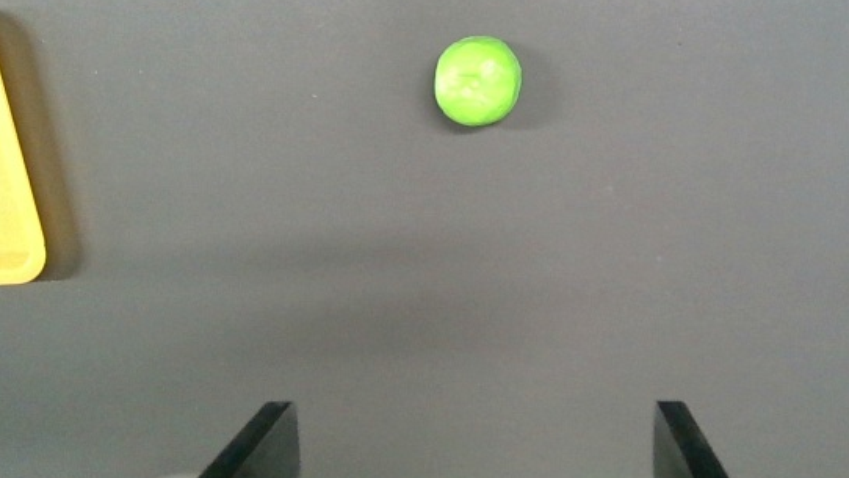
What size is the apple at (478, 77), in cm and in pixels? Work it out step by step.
Real size ≈ 7.1 cm
Edge pixels: (478, 36), (478, 126)
Apparent size = 126 − 36 = 90 px
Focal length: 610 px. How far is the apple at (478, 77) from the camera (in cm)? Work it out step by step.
Depth = focal length × real size ÷ apparent size = 610 × 7.1 ÷ 90 = 48.1 cm
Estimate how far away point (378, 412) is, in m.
0.641
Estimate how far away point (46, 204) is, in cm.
59.2
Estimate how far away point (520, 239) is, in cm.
58.9
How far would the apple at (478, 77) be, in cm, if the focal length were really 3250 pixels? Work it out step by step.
Depth = focal length × real size ÷ apparent size = 3250 × 7.1 ÷ 90 = 256.4 cm
